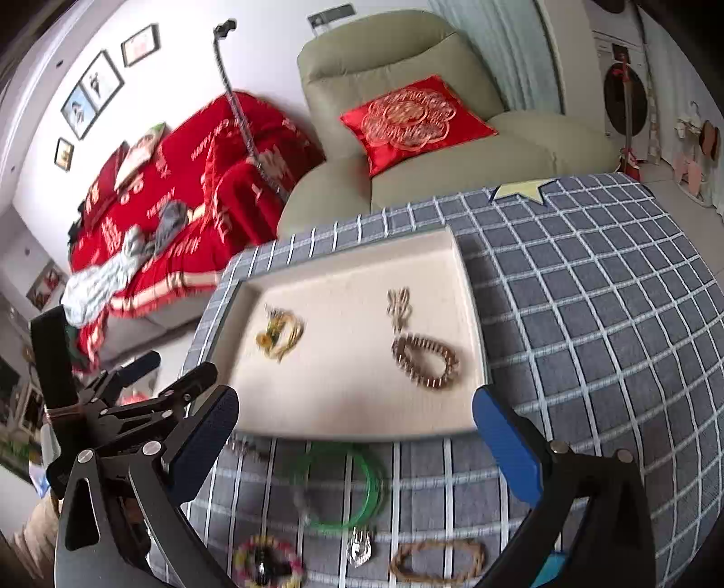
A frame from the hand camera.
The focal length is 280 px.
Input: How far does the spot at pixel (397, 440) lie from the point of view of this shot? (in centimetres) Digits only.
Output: 19.6
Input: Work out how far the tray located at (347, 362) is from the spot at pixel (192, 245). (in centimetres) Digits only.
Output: 102.6
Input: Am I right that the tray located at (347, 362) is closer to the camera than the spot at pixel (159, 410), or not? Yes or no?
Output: no
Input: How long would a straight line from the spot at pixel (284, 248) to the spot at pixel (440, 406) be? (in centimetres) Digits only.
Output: 35.2
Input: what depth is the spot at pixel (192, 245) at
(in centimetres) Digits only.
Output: 98.4
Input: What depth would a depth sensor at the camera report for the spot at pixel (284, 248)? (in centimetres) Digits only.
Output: 44.4
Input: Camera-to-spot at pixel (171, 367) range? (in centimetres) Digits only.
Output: 131.7
